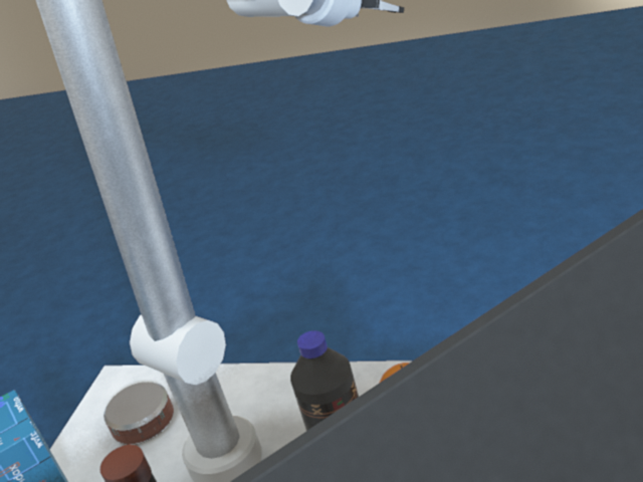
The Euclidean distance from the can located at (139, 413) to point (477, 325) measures 69.0 cm.
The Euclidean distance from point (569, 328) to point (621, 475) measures 15.3 cm.
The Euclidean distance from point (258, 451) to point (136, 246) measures 30.8 cm.
